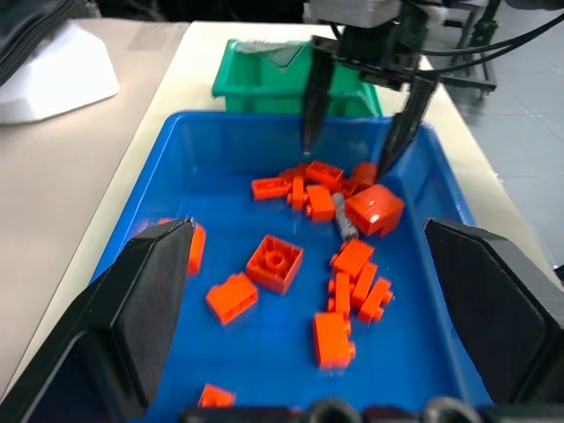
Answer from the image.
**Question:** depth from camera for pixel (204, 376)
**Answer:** 0.207 m

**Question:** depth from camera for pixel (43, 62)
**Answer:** 0.363 m

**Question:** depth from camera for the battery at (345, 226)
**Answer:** 0.273 m

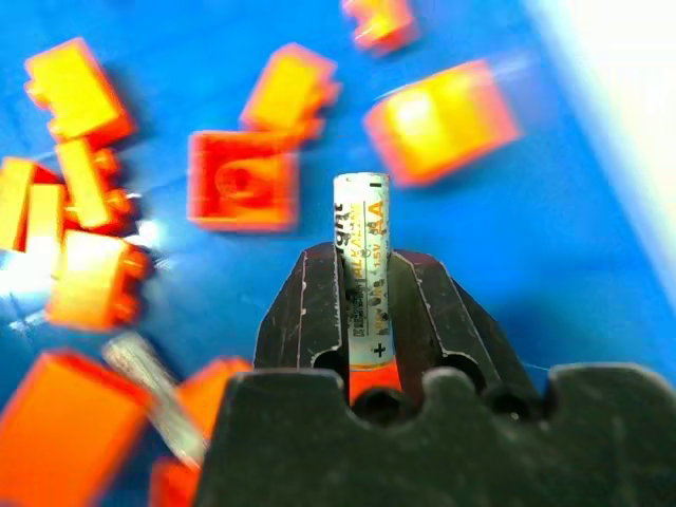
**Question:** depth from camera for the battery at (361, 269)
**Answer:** 0.102 m

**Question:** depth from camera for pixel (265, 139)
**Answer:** 0.160 m

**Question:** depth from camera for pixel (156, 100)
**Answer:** 0.176 m

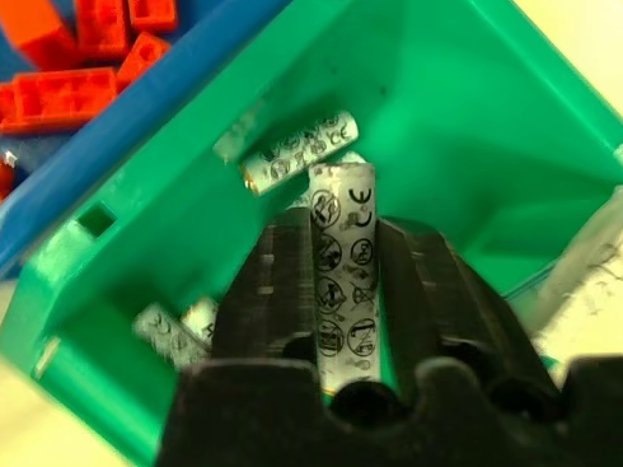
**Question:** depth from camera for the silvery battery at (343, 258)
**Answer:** 0.111 m

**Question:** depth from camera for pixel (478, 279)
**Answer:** 0.080 m

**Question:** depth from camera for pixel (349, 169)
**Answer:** 0.111 m

